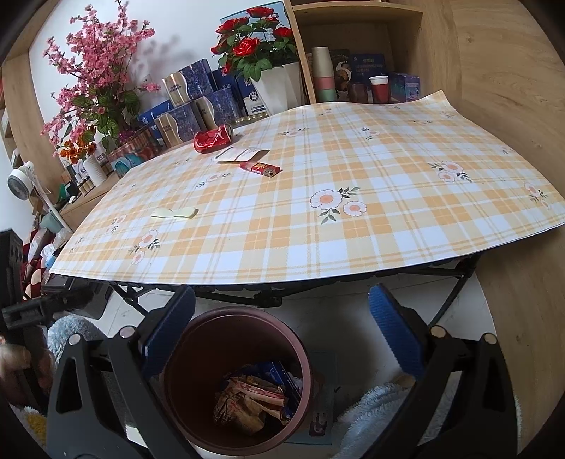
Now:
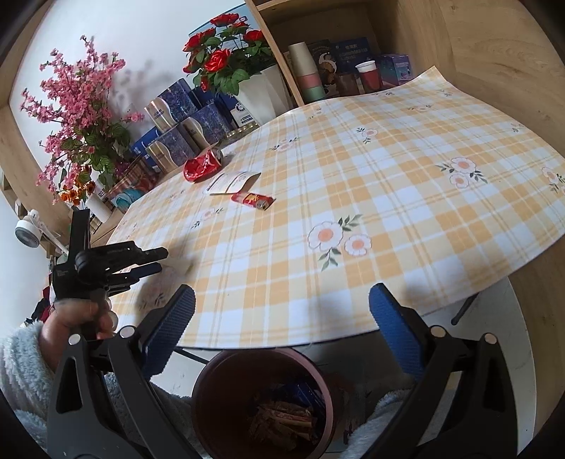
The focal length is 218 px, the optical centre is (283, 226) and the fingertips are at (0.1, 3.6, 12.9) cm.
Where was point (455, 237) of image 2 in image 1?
[439, 214]
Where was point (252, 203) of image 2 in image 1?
[260, 170]
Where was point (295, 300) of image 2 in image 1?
[294, 245]
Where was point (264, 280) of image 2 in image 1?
[266, 229]
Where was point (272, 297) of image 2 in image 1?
[273, 242]
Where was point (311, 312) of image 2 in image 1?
[310, 255]
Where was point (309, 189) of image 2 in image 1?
[314, 165]
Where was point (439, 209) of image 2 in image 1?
[427, 193]
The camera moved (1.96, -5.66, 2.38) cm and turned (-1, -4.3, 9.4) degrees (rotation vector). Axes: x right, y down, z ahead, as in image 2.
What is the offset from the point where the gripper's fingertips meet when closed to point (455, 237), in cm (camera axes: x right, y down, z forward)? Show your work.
Match in image 1: (439, 214)
Lens distortion: too large to triangulate
Depth by eye: about 15.7 cm
Right of the camera: about 16.2 cm
Down from the camera: about 1.0 cm
From the fingertips = (right, down, depth) - fingertips = (16.2, 1.0, 15.7) - (0.1, 3.6, 12.9) = (16.1, -2.6, 2.8) cm
Is that point where the fingertips would close? no
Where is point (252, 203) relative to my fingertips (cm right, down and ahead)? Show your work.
Match in image 1: (260, 170)
Lens distortion: small
Corrected for the turn = (260, 170) rotated by (1, 4.3, -9.4) degrees = (267, 169)
Disparity in y = 169 - 203 = -34 px
Pixels from centre = 169 - 226 = -57 px
Depth = (focal length * move down - pixels from centre * move ahead) / disparity = (218 * (-5.66) - (-57) * 2.38) / (-34) = (-1233.88 - (-135.66)) / (-34) = -1098.22 / (-34) = 32.3 cm
Right of the camera = (x - centre x) * depth / focal length = (252 - 283) * 32.3 / 218 = -4.6 cm
Down from the camera = (y - centre y) * depth / focal length = (203 - 226) * 32.3 / 218 = -3.4 cm
From the fingertips = (right, down, depth) - fingertips = (-4.6, -3.4, 32.3) - (0.1, 3.6, 12.9) = (-4.7, -7.0, 19.4) cm
Is that point where the fingertips would close? no
